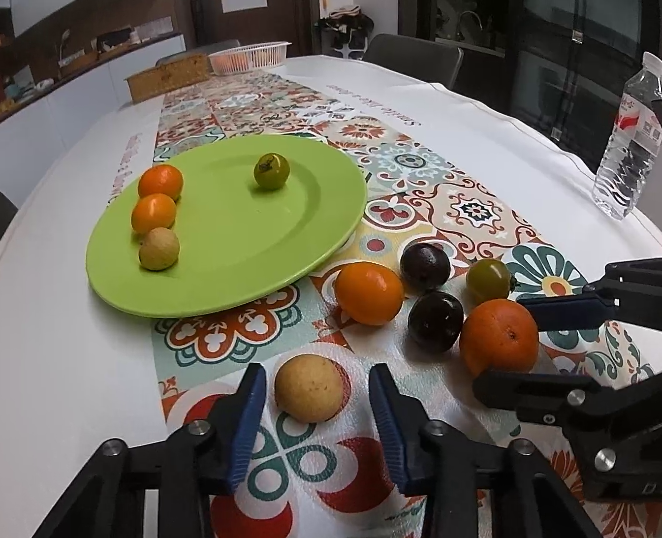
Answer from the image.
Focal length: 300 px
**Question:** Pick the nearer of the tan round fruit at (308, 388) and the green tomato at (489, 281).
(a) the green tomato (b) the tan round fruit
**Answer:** b

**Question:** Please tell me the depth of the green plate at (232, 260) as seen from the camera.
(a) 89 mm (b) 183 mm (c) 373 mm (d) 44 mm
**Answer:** b

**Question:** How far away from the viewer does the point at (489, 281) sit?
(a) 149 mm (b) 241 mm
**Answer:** a

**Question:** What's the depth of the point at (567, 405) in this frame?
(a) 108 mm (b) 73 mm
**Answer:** b

